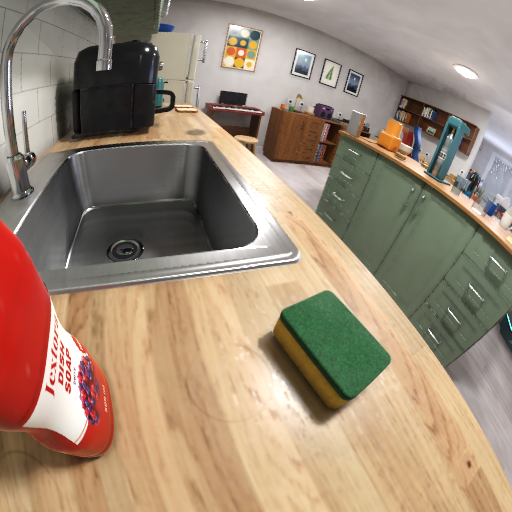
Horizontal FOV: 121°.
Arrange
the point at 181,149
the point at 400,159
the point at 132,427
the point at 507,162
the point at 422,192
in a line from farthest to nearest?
the point at 507,162 → the point at 400,159 → the point at 422,192 → the point at 181,149 → the point at 132,427

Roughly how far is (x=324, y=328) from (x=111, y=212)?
0.639 meters

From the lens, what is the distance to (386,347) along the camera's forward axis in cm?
22.1

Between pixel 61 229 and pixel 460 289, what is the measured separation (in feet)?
5.527

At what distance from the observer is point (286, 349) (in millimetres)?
200

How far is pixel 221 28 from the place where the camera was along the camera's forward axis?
2158 mm

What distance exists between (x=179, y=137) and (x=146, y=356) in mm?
676

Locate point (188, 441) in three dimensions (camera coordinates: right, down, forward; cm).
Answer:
(-4.7, 12.9, 13.0)

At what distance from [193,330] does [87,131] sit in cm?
74.0

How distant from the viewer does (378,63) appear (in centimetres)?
307.9

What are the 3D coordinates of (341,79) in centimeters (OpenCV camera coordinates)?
(145.7, -300.8, 318.4)

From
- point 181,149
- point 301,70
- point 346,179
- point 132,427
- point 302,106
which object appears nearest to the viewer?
point 132,427

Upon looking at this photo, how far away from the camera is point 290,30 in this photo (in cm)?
240.4

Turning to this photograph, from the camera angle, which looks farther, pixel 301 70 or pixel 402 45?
pixel 301 70

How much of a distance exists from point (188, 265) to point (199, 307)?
56 mm

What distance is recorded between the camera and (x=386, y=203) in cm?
144.4

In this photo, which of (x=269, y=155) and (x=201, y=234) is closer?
(x=201, y=234)

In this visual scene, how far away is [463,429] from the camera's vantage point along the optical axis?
0.464 feet

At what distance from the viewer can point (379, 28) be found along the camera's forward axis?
1.652 m

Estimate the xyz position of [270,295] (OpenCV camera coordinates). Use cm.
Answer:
(1.5, 4.1, 25.2)

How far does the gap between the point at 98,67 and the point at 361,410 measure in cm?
54.3

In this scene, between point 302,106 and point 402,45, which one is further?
point 302,106

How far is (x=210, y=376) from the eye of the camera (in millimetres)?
173
